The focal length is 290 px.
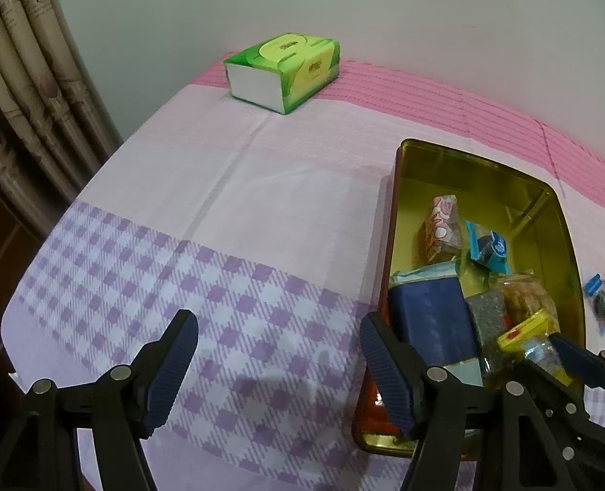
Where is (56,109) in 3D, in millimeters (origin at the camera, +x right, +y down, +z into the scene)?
(-665, -373, 515)

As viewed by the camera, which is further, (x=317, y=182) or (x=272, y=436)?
(x=317, y=182)

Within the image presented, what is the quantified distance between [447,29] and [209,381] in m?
0.51

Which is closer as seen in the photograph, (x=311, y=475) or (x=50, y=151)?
(x=311, y=475)

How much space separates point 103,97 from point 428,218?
3.075 ft

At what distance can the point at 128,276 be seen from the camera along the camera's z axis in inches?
8.32

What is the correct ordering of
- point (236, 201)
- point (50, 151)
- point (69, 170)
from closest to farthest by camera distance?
1. point (236, 201)
2. point (50, 151)
3. point (69, 170)

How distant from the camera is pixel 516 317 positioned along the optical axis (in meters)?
0.16

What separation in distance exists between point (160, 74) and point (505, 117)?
27.93 inches

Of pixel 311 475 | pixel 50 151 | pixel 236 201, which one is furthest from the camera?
pixel 50 151

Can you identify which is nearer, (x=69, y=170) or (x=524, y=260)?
(x=524, y=260)

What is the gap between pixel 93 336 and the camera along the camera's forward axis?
0.18 m

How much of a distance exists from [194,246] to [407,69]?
0.41 m

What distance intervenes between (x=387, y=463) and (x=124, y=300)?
0.746ft

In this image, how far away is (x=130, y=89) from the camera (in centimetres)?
59.9

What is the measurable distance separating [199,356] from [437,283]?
16.6 cm

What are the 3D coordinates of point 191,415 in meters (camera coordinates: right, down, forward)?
(-0.069, 0.112, 0.156)

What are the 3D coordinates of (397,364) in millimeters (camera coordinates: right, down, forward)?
(30, 37, 81)

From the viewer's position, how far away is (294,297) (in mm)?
201

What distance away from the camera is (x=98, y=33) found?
444 millimetres

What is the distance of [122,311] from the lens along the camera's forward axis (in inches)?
7.68

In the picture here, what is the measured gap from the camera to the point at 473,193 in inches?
9.86

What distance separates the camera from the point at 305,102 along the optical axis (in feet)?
1.09
